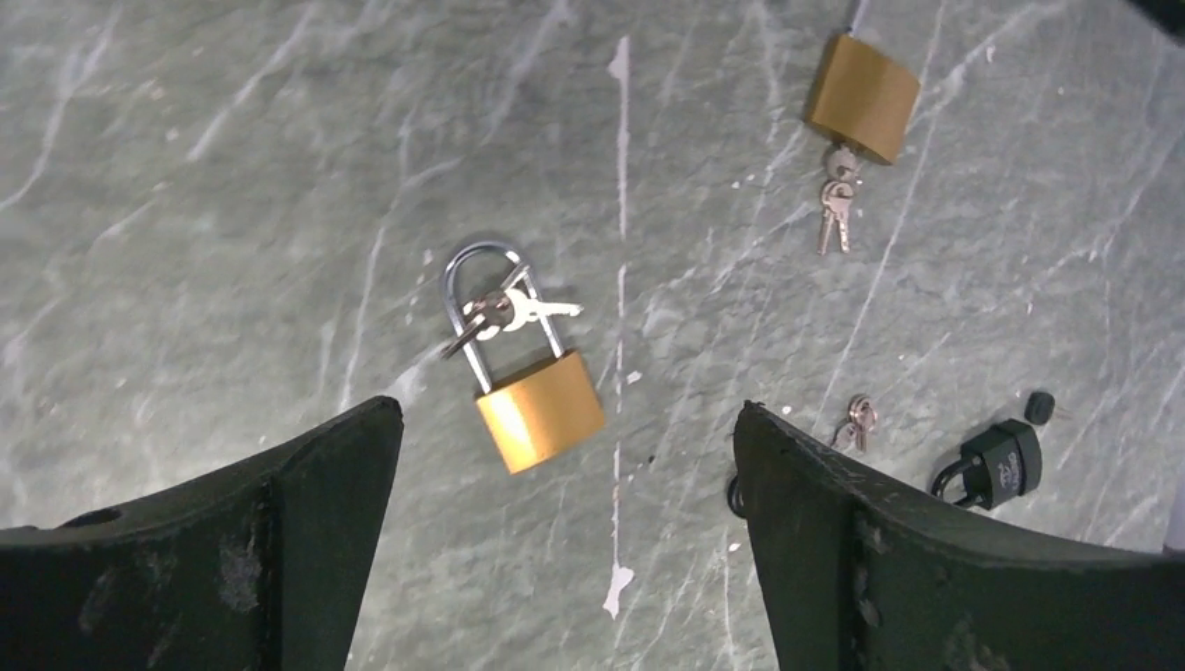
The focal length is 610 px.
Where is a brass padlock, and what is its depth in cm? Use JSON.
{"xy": [865, 87], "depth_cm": 33.7}
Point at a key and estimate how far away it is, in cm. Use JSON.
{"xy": [528, 308], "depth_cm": 30.7}
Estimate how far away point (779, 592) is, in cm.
11.4
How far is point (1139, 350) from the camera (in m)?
0.514
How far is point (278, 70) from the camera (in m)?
0.250
